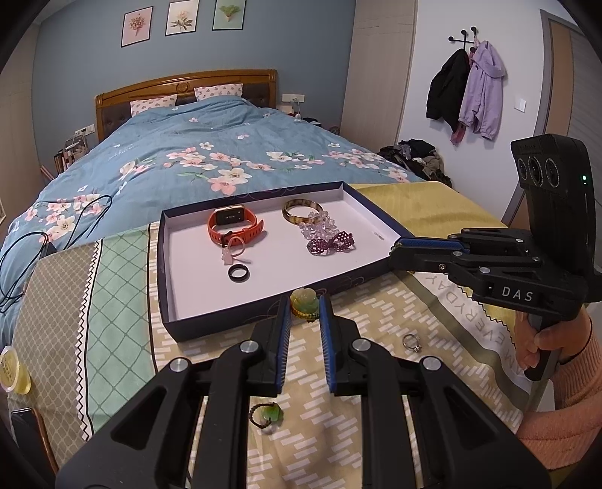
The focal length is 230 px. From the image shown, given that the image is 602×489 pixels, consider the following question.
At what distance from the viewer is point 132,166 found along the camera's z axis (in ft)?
2.068

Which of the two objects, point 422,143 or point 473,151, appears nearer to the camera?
point 473,151

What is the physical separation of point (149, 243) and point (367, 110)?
95.74 inches

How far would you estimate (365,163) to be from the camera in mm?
875

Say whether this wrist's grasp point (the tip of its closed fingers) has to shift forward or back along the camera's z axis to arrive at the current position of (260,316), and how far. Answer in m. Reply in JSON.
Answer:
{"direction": "forward", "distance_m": 0.067}

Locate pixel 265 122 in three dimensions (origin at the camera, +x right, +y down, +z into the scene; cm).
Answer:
(-25.2, -78.5, 136.5)

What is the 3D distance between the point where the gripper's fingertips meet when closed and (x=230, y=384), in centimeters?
7.5

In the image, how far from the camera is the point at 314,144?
105.0cm

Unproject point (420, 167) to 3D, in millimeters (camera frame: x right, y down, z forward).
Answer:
(837, -537, 1454)

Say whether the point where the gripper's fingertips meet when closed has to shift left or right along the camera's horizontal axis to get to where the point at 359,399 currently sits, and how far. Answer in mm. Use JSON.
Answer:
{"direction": "right", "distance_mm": 45}

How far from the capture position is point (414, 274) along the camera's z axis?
26.8cm

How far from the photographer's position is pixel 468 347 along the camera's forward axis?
182 mm

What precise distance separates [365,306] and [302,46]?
8.496ft

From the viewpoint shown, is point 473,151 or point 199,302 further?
point 473,151

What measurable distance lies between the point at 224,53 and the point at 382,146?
1799 mm

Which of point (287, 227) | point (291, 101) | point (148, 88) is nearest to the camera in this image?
point (287, 227)

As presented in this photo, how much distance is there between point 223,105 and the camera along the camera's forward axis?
153.6 cm

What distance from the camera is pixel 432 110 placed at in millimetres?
1340

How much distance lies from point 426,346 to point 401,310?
0.049 metres

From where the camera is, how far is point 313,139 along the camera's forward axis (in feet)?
3.647

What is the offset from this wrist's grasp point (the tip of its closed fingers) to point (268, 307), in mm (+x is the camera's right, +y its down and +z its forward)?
(-30, 22, 63)

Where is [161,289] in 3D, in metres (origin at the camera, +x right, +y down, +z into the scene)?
(-0.128, 0.043, 0.177)

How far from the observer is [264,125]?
1.257 metres

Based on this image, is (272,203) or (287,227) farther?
(272,203)

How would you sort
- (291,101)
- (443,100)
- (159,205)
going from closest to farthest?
(159,205) < (443,100) < (291,101)

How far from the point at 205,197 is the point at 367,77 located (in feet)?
7.604

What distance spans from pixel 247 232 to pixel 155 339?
16.2 cm
